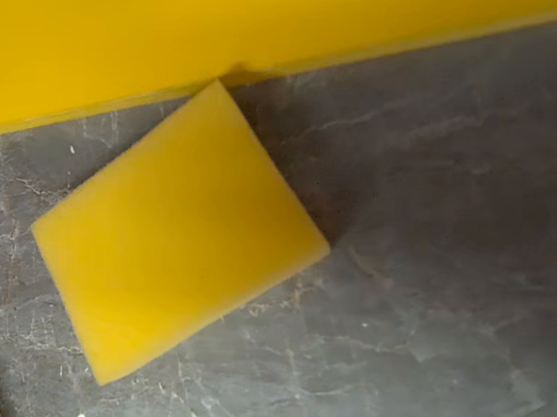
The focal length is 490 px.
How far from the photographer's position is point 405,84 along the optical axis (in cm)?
20.7

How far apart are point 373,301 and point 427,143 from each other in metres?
0.057

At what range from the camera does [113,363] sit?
176 millimetres

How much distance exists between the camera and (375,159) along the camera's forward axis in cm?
20.5

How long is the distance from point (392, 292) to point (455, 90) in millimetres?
72

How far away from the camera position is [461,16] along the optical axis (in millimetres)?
196

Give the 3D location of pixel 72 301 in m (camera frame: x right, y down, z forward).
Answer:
(-0.081, 0.035, 0.180)

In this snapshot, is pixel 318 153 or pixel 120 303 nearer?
pixel 120 303

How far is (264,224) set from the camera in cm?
17.7

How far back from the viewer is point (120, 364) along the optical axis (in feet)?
0.579

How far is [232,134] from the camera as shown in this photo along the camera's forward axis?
0.182 m

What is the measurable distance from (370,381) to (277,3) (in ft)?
0.456

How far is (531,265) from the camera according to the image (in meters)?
0.196

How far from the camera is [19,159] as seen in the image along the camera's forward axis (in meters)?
0.225

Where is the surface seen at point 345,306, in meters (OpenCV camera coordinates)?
(0.022, 0.034, 0.200)

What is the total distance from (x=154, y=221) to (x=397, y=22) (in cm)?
11.1

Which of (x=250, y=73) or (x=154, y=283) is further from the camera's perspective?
(x=250, y=73)

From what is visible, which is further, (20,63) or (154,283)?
(20,63)

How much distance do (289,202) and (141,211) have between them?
0.054 metres

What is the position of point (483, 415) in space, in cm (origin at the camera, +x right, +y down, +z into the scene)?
(6.3, 6.4, 19.2)

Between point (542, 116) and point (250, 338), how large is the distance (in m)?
0.123
